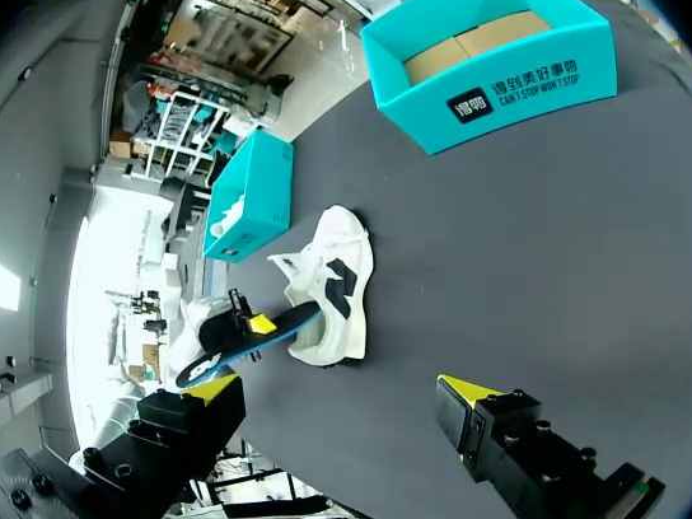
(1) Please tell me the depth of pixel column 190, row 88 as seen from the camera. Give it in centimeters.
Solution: 238.4 centimeters
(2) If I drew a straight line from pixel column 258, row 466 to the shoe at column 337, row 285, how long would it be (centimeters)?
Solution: 205.6 centimeters
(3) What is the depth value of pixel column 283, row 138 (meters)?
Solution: 2.787 meters
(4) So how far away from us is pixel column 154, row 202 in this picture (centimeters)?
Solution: 385.4 centimeters
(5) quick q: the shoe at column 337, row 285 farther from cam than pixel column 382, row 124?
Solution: No
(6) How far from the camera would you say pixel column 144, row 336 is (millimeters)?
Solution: 3403 millimeters
